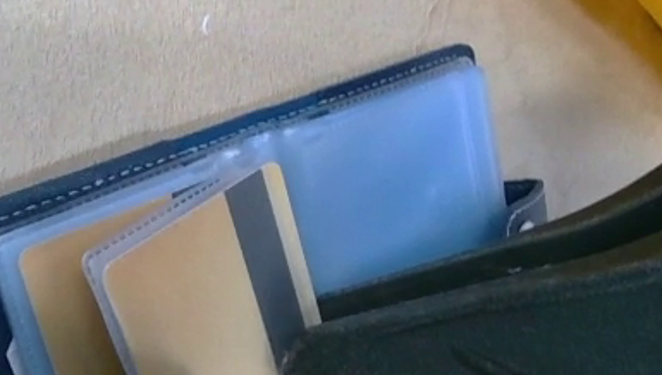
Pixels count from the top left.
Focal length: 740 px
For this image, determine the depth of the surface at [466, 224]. 215 mm
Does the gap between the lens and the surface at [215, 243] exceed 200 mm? No
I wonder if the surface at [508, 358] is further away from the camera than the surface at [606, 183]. No
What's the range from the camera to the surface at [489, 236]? 221 mm
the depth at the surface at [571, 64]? 268 mm
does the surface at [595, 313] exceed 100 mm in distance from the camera Yes
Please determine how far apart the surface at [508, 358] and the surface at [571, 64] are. 146 mm
